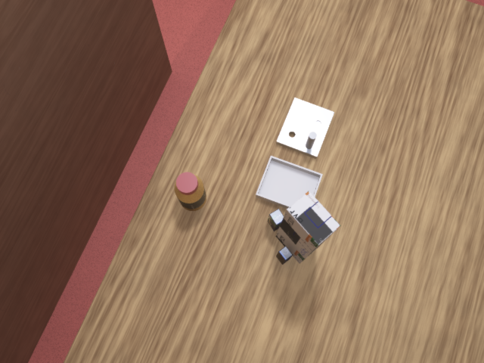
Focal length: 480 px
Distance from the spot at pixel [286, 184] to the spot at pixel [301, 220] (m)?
0.21 m

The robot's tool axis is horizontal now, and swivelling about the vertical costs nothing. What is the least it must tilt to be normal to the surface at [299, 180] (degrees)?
90 deg

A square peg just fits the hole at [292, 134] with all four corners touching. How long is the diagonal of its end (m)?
0.01 m

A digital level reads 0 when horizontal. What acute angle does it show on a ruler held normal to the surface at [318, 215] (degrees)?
90 deg

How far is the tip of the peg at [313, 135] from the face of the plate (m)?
0.04 m

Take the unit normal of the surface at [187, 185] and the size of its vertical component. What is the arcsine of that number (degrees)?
90 deg

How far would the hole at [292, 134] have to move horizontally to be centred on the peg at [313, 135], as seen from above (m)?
0.03 m

